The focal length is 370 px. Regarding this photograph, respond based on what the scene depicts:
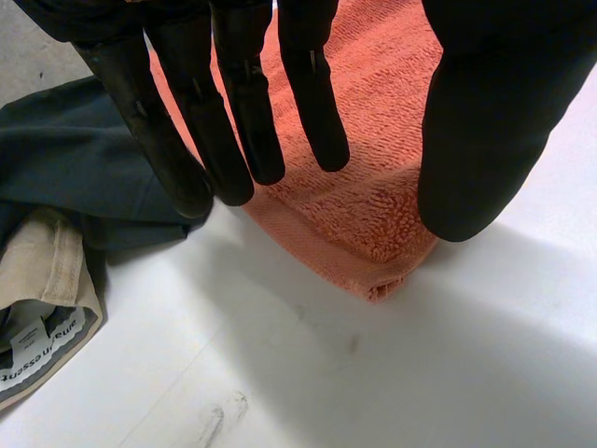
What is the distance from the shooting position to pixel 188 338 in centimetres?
14.8

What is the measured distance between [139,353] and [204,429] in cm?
5.7

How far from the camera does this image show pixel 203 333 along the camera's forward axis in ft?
0.479

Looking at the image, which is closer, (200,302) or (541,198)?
(541,198)

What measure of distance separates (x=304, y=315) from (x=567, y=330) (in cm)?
7.5

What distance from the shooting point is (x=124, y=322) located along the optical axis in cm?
17.7

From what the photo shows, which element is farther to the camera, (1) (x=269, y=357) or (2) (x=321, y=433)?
(1) (x=269, y=357)

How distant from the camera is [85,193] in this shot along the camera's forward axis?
0.581 feet

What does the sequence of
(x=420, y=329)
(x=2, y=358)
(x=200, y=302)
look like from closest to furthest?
(x=420, y=329), (x=200, y=302), (x=2, y=358)

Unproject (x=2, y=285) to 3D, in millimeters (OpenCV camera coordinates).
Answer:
(-133, 26, 162)

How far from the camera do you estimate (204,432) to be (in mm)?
116

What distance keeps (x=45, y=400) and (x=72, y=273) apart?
5.9 cm

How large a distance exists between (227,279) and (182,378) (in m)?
0.044

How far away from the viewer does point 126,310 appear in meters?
0.183

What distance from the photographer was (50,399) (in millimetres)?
167

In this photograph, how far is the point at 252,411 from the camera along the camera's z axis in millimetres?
113

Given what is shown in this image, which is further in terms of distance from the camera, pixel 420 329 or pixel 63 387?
pixel 63 387

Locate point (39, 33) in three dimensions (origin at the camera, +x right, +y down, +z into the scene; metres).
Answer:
(-0.358, -0.267, 0.500)

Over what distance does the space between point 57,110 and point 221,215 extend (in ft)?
0.750

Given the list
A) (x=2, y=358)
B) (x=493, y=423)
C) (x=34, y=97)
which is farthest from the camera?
(x=34, y=97)

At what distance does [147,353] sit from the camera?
155mm

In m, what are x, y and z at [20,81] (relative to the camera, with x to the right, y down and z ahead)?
(-0.386, -0.201, 0.502)

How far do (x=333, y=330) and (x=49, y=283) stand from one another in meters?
0.137
